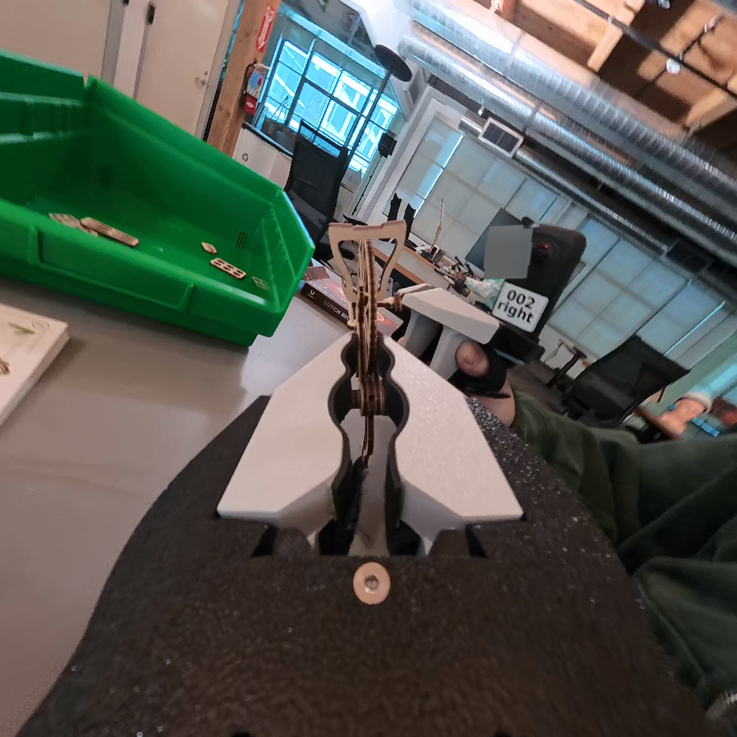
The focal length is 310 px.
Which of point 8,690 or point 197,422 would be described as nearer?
point 8,690

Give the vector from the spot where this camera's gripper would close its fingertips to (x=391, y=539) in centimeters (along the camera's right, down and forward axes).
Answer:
(1.4, 11.9, 3.5)

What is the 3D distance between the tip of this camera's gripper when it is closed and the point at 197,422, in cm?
11.6

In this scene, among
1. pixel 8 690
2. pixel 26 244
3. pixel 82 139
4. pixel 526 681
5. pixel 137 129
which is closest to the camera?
pixel 526 681

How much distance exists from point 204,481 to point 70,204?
38.2 cm

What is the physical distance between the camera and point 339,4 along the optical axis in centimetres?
376.0

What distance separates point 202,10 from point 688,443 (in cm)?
550.0

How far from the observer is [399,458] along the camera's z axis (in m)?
0.075

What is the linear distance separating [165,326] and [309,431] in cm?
21.2

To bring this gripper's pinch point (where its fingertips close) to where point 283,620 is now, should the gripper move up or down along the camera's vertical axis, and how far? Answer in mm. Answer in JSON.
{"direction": "down", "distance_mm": 52}

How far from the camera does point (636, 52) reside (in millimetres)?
3307

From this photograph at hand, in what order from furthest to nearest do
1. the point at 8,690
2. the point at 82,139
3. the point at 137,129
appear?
the point at 137,129, the point at 82,139, the point at 8,690

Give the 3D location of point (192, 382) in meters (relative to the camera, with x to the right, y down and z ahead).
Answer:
(-0.117, 0.009, 0.205)

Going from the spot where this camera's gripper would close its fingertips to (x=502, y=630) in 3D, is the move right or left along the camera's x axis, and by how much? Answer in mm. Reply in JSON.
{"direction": "right", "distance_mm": 19}

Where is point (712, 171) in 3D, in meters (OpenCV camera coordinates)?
(3.688, -2.113, 3.314)

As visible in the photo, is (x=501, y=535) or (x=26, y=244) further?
(x=26, y=244)

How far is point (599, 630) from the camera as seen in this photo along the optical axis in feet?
0.156

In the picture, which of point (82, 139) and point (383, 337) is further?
point (82, 139)

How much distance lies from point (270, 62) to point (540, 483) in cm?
649.8

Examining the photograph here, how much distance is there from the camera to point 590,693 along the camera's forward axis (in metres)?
0.040

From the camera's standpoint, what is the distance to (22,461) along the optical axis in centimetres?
12.4

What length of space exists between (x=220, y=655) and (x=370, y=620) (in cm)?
2.1

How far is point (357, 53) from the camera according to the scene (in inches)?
171.09

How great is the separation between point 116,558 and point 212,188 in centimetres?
43.8

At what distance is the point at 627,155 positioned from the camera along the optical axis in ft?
13.157

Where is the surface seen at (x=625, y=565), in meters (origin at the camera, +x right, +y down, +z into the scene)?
(0.232, 0.177, 0.279)

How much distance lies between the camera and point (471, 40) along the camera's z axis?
141.99 inches
